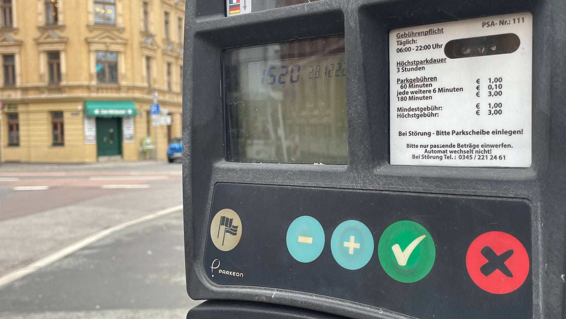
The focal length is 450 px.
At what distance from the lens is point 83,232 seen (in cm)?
695

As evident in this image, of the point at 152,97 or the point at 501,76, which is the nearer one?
the point at 501,76

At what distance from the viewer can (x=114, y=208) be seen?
8961mm

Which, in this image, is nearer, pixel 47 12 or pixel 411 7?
pixel 411 7

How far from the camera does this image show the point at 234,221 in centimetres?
133

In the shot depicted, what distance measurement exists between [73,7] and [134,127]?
22.9 metres

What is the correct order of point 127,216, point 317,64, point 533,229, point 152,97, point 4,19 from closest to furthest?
point 533,229 → point 317,64 → point 4,19 → point 127,216 → point 152,97

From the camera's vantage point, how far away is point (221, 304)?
1.36 meters

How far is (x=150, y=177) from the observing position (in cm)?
1484

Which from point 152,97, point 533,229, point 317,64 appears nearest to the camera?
point 533,229

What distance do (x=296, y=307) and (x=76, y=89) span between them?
19104 mm

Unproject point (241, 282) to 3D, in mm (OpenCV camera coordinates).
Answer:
(-120, 359, 1319)

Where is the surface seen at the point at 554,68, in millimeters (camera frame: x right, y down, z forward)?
(542, -180, 902)

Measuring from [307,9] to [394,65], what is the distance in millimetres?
264

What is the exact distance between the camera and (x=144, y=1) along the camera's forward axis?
271cm

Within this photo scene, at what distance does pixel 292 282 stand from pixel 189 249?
358 millimetres

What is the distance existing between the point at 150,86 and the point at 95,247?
58.1ft

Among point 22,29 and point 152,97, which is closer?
point 22,29

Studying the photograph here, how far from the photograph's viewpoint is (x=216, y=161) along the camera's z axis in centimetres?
137

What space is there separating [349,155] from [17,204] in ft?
34.1

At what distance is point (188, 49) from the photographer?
53.4 inches

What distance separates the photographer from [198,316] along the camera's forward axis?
4.48 ft

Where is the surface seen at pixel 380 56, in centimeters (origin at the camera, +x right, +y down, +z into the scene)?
(24, -25, 111)
